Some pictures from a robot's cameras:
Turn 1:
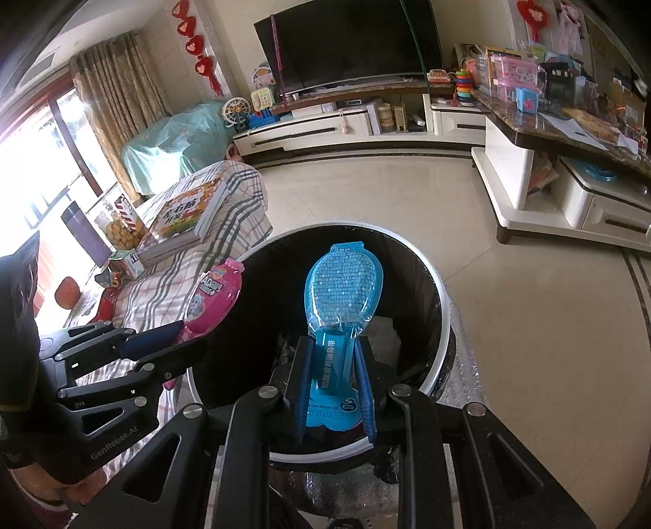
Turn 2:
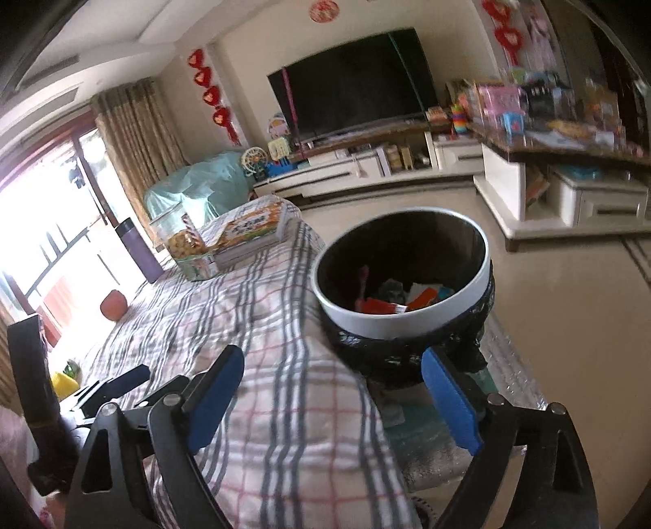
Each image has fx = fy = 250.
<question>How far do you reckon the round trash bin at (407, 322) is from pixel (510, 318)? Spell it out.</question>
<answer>seventy centimetres</answer>
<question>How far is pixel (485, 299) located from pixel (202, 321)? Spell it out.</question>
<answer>thirty-six centimetres</answer>
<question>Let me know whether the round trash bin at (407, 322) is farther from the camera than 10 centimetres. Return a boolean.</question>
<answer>true</answer>
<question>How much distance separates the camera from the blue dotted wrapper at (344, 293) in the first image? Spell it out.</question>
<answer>thirteen centimetres</answer>
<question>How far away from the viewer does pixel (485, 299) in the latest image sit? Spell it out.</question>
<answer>twenty centimetres</answer>
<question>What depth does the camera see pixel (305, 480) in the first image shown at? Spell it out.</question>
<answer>thirty-one centimetres</answer>
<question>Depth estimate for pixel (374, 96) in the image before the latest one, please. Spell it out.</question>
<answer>one hundred twenty-three centimetres</answer>
